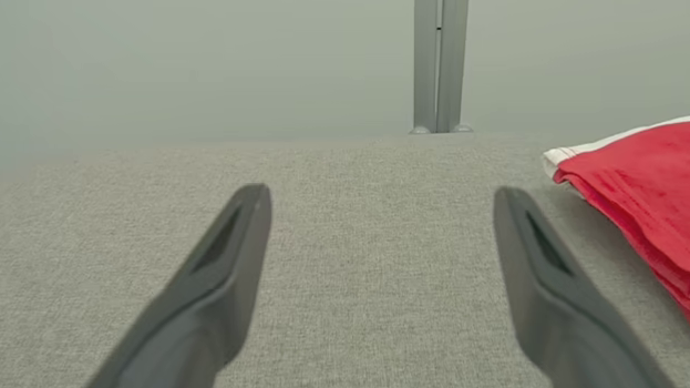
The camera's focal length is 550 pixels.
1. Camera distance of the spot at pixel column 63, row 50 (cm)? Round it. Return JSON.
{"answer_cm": 78}
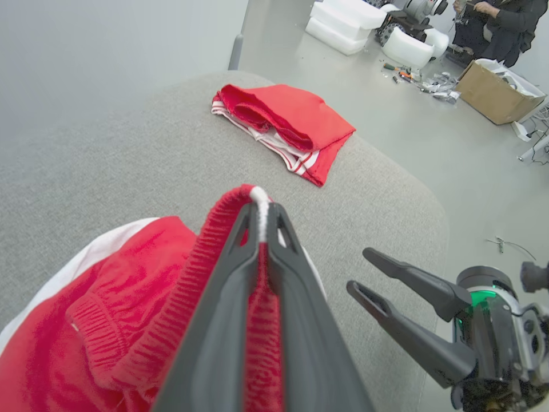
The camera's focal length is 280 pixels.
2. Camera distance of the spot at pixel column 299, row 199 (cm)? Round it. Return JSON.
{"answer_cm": 34}
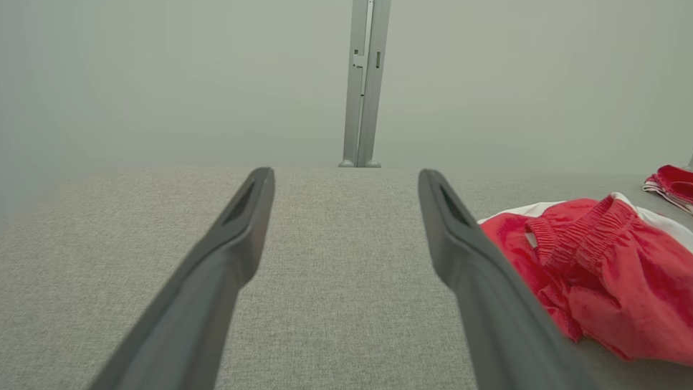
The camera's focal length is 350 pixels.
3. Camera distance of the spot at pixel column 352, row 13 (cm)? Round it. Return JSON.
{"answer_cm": 70}
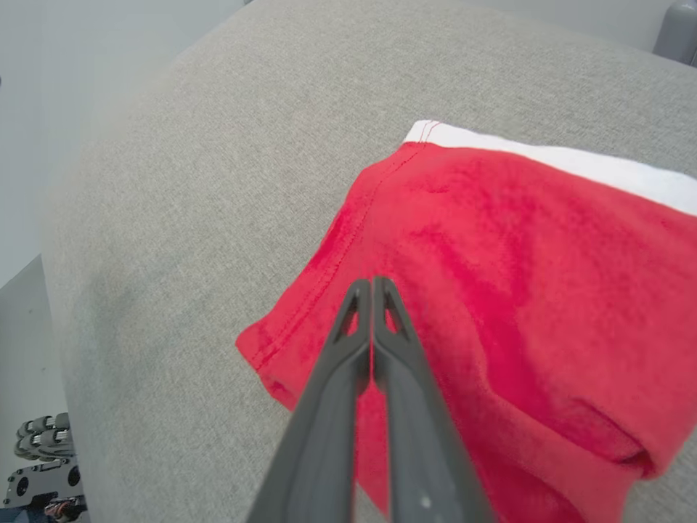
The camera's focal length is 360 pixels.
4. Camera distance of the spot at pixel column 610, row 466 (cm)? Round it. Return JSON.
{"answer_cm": 10}
